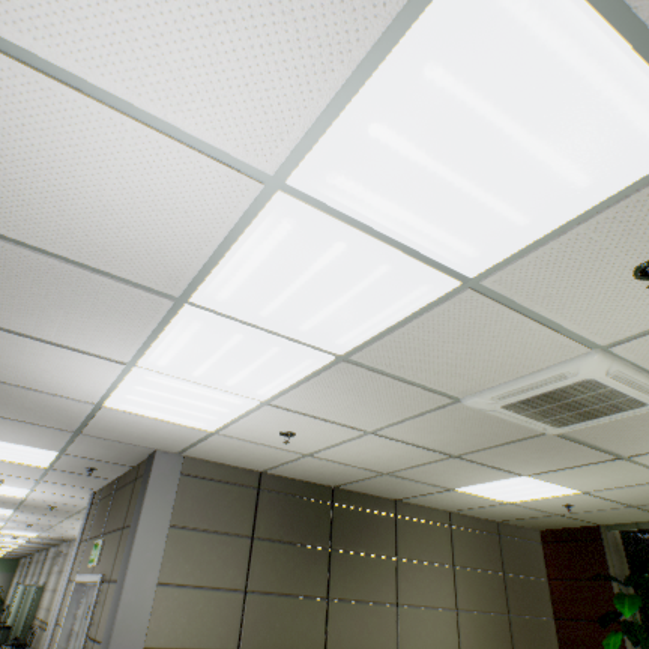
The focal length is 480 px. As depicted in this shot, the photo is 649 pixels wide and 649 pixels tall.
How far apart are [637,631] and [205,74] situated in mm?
7359

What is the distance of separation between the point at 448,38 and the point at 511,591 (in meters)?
7.69

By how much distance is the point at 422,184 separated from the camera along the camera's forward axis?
167 centimetres

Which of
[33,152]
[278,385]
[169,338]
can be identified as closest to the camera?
[33,152]

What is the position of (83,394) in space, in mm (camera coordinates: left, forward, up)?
(1866, 3720, -532)

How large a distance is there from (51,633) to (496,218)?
7.70m

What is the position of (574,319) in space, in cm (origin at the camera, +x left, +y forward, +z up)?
(-123, 237, 3)

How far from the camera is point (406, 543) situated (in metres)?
6.31

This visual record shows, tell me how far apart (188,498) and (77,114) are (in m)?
4.33

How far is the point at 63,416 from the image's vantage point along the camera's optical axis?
13.9ft

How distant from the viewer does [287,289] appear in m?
2.29

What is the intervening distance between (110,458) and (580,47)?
225 inches

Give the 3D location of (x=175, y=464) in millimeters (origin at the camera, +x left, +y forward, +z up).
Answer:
(1554, 5034, -1446)

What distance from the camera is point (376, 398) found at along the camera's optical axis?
11.3 feet

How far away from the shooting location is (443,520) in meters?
6.81

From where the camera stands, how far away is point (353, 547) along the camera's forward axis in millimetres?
5864

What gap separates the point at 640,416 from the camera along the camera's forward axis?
3.42 meters

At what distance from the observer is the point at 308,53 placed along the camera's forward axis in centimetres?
129

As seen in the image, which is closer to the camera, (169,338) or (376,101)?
(376,101)

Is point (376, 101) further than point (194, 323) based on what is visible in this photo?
No

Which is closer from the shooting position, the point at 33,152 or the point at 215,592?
the point at 33,152

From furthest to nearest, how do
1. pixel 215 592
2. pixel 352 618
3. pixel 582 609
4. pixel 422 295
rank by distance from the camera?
pixel 582 609, pixel 352 618, pixel 215 592, pixel 422 295

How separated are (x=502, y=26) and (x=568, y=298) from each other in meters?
1.38
